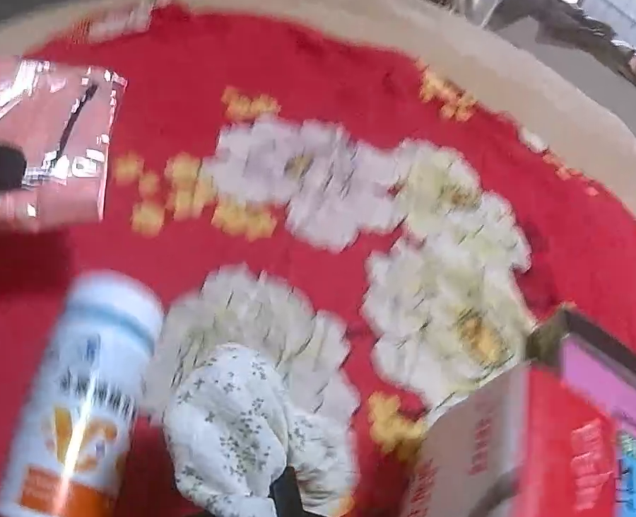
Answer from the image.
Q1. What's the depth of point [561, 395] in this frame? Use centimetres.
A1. Point [561, 395] is at a depth of 14.7 centimetres.

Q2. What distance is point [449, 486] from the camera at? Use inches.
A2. From where the picture was taken, point [449, 486] is about 5.7 inches away.

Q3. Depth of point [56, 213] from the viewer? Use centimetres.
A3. Looking through the camera, point [56, 213] is about 16.7 centimetres away.

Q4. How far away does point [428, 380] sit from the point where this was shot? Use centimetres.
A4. Point [428, 380] is at a depth of 23.4 centimetres.

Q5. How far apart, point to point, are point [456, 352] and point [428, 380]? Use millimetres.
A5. Straight-line distance, point [456, 352] to point [428, 380]: 35 millimetres.

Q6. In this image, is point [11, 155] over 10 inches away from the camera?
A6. Nope.

